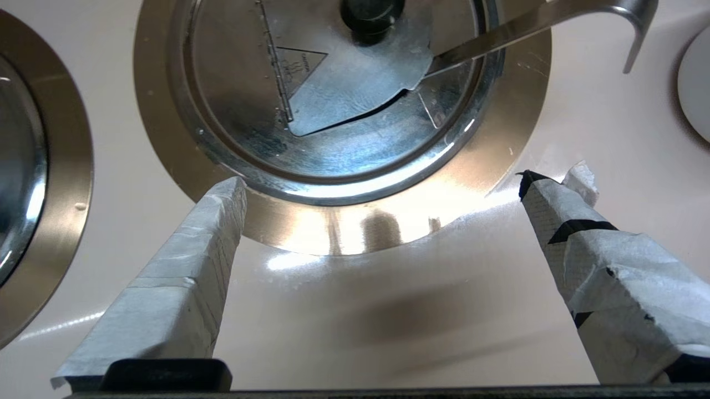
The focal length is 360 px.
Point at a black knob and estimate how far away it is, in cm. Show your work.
Position in the image: (370, 15)
Edges: (343, 18), (396, 18)
Apparent size = 396 − 343 = 53 px
True size ≈ 3.8 cm
Depth = focal length × true size ÷ apparent size = 360 × 3.8 ÷ 53 = 25.8 cm
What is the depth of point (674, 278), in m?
0.073
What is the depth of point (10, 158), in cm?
24.6
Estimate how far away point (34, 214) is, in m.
0.249
